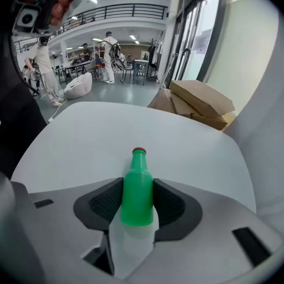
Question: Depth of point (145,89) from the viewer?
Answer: 224.7 centimeters.

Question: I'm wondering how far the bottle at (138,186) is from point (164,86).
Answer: 314.5 centimeters.

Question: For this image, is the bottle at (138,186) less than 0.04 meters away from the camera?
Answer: No.

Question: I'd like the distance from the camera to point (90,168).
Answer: 12.4 centimeters.

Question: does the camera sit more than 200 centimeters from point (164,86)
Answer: Yes.

